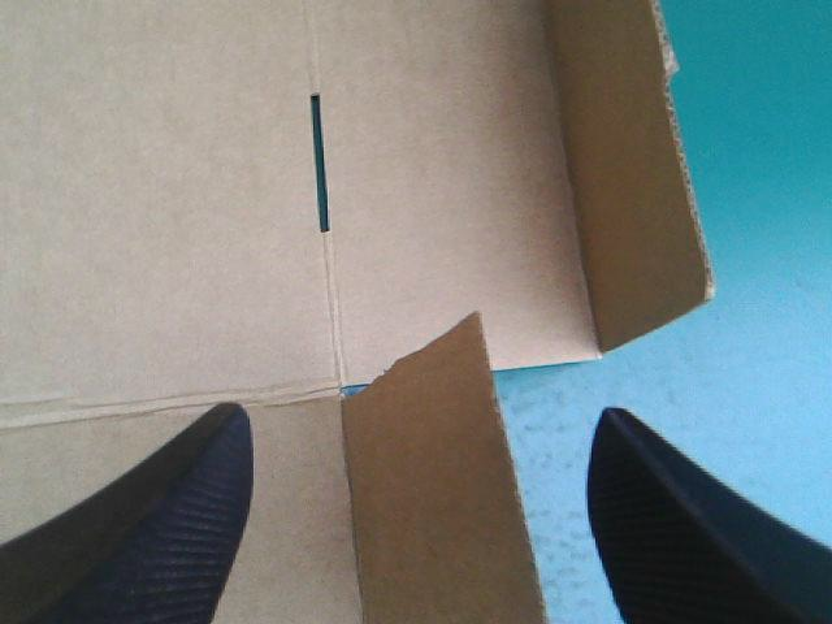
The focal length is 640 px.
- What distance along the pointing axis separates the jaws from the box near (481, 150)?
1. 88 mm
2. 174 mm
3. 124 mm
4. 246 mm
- 2
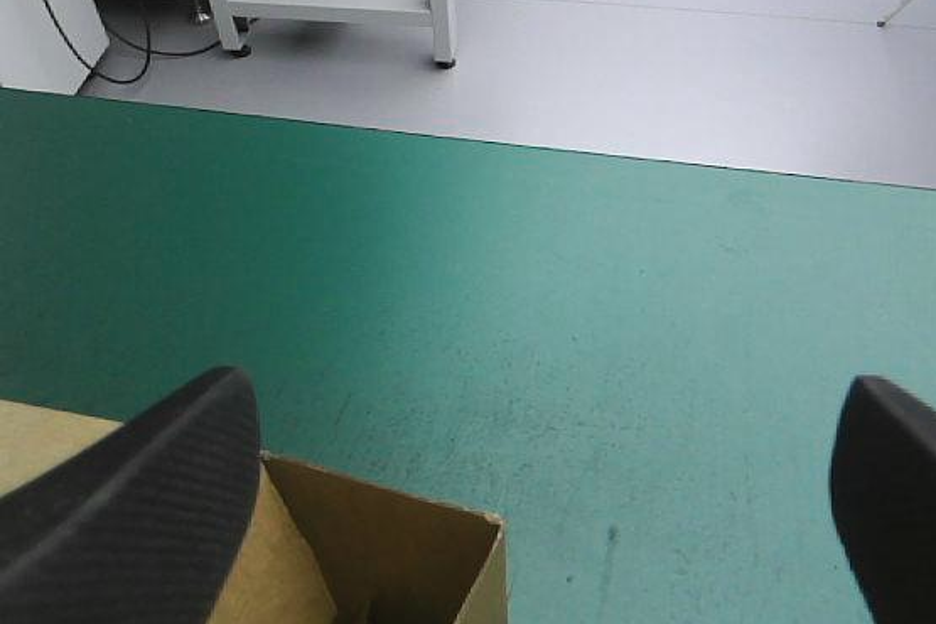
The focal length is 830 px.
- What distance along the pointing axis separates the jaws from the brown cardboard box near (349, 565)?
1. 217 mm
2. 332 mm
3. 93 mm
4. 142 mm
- 1
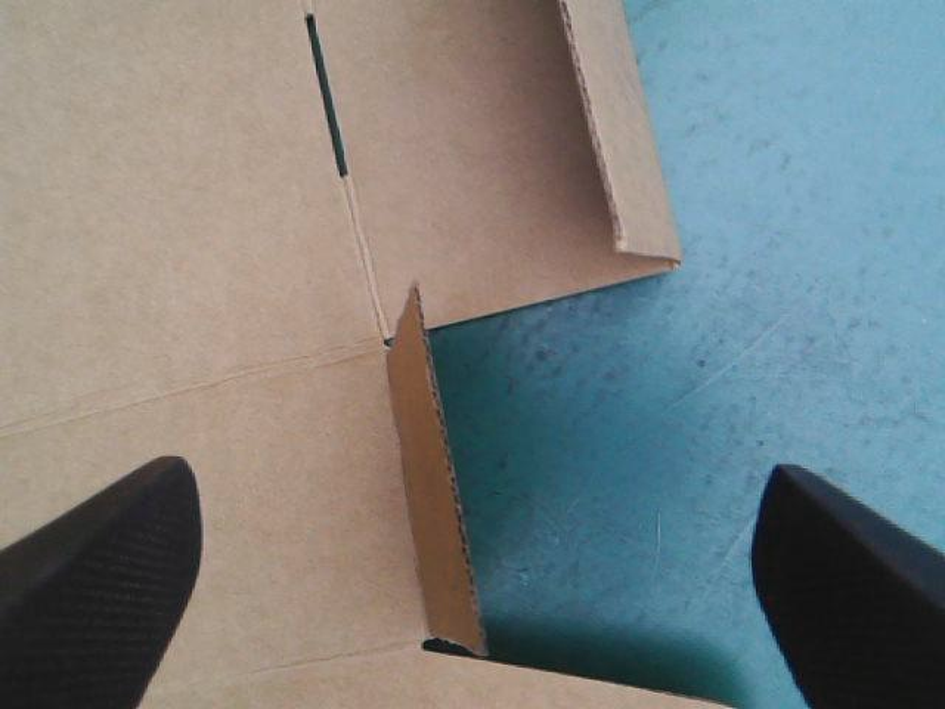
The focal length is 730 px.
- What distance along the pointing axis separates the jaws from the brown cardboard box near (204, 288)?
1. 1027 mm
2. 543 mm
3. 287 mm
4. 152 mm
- 4
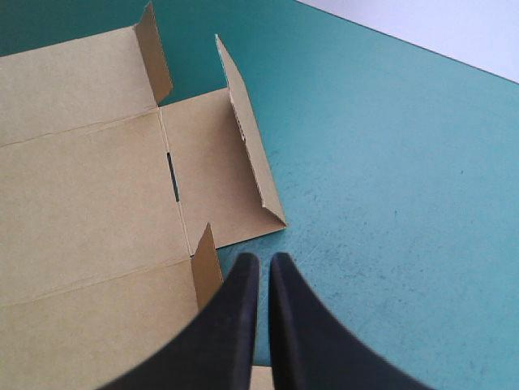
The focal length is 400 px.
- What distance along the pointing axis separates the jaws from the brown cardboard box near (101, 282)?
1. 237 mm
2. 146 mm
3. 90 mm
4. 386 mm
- 1
